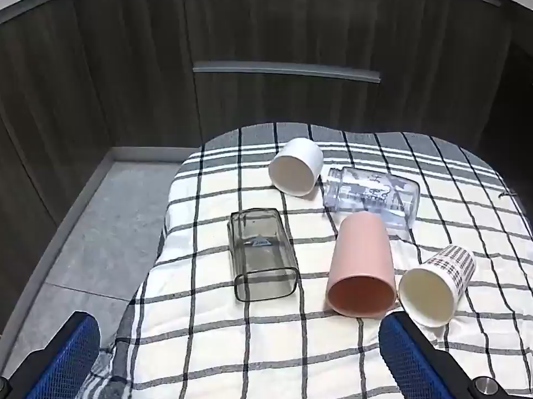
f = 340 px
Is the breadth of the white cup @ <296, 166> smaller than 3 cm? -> no
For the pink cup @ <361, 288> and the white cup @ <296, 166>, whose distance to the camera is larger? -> the white cup
